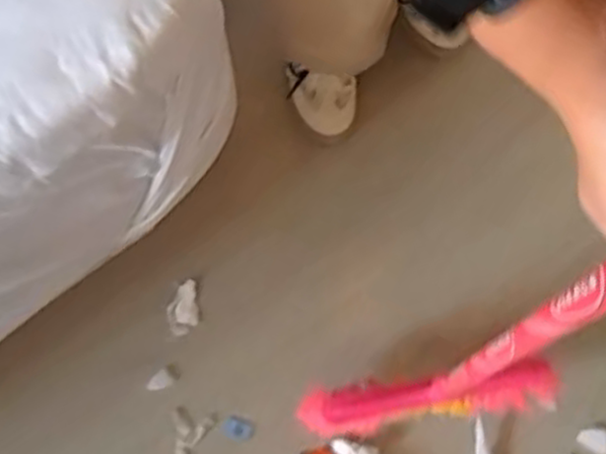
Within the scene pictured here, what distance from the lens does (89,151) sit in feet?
1.87

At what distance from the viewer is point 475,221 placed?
1.09 metres

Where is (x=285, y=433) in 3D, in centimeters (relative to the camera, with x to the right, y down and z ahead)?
(-2.4, 27.9, 105.8)

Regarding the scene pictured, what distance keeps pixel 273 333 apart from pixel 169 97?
0.55 meters

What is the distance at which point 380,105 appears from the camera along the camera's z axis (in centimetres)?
117.0

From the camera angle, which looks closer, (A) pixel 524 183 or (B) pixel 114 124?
(B) pixel 114 124

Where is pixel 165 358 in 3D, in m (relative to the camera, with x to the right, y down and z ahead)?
(-0.191, 0.182, 1.079)

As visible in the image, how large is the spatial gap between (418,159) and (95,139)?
665 mm

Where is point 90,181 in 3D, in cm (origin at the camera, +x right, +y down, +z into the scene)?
(-17.7, -3.8, 64.0)

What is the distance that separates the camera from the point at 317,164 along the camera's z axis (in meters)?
1.16

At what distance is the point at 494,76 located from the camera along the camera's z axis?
113.5 cm

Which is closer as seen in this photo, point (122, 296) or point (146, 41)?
point (146, 41)

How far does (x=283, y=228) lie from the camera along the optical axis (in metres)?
1.13

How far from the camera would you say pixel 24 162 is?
54.2cm

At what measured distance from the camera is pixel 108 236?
767mm

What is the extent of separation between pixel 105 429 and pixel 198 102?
58.4 cm

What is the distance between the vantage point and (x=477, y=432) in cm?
105.4

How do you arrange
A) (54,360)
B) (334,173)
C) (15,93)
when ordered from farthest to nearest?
1. (334,173)
2. (54,360)
3. (15,93)

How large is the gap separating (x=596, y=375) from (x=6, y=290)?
0.78 m

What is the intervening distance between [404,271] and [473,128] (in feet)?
0.78

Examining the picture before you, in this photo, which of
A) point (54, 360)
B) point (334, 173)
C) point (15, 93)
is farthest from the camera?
point (334, 173)

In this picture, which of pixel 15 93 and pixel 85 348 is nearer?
pixel 15 93

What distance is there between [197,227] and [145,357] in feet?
0.65
